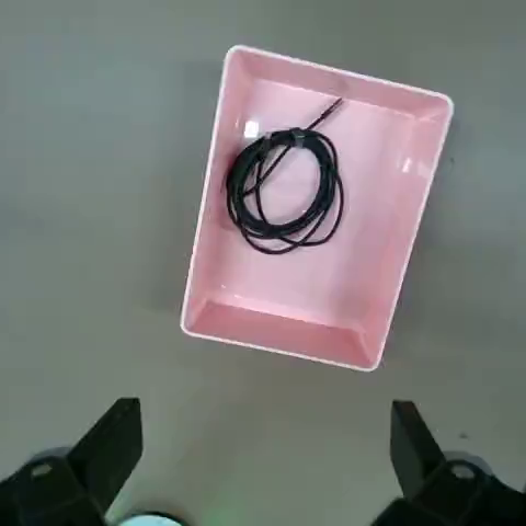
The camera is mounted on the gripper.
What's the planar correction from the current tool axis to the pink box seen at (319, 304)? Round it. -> Right: 2 inches, down: 2 inches.
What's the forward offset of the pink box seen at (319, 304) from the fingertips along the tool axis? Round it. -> 17 inches.
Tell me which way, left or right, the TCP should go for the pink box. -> Right.
